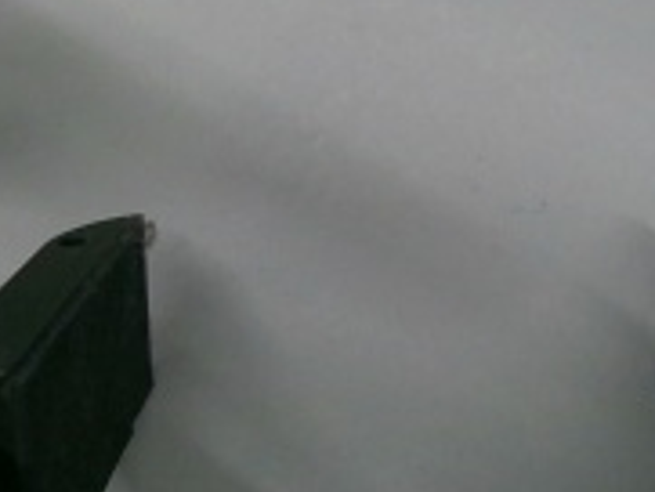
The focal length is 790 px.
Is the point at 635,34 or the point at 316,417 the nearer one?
the point at 316,417

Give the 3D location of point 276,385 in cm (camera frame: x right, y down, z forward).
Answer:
(-0.7, 1.8, 10.3)

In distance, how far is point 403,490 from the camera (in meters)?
0.097

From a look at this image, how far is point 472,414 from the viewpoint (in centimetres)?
10.1

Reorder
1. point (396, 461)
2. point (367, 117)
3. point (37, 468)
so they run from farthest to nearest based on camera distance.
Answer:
point (367, 117)
point (396, 461)
point (37, 468)

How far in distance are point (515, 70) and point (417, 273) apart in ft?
0.131

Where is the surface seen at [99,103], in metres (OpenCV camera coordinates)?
(-0.036, -0.023, 0.124)

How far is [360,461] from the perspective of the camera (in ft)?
0.325

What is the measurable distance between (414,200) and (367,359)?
0.025m

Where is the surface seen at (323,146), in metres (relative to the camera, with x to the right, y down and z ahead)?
(-0.001, -0.015, 0.120)

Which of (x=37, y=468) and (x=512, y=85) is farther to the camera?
(x=512, y=85)

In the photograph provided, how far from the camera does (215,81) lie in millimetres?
125

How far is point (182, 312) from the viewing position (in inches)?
4.25

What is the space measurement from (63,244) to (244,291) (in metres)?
0.031

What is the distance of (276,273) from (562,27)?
0.213 feet

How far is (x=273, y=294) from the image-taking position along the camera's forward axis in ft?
0.358

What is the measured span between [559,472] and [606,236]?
0.035m

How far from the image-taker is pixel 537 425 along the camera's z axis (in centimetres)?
10.1

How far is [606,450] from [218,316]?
0.053m

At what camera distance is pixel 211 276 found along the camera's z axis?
0.362ft

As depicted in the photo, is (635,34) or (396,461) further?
(635,34)

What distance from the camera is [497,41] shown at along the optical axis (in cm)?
12.9

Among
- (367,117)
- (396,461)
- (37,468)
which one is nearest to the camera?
(37,468)
